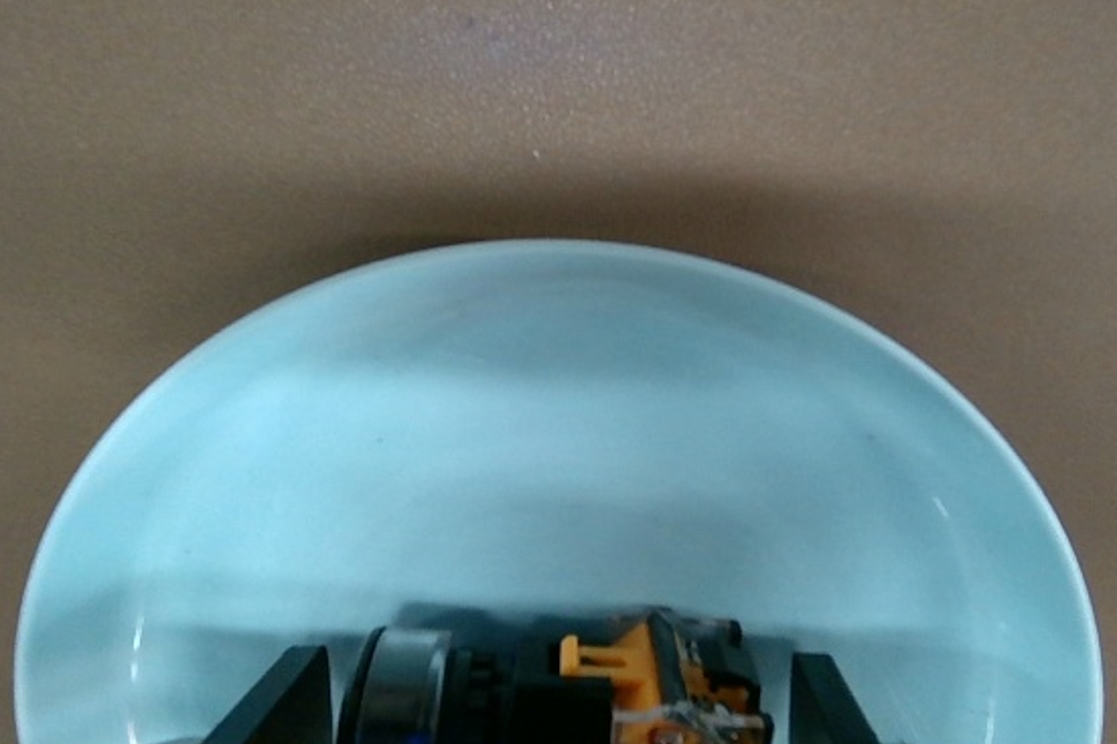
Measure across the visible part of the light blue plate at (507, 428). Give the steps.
True size ≈ 15.6 cm
Edges: (50, 522), (1060, 531)
Apparent size = √((1060 − 50)² + (531 − 522)²) = 1010 px
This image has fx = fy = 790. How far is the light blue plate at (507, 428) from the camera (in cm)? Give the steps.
Depth = focal length × true size ÷ apparent size = 790 × 15.6 ÷ 1010 = 12.2 cm
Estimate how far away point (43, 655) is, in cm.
13.0
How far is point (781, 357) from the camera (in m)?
0.13
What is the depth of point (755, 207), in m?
0.13
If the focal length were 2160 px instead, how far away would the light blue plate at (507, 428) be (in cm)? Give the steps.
Depth = focal length × true size ÷ apparent size = 2160 × 15.6 ÷ 1010 = 33.4 cm
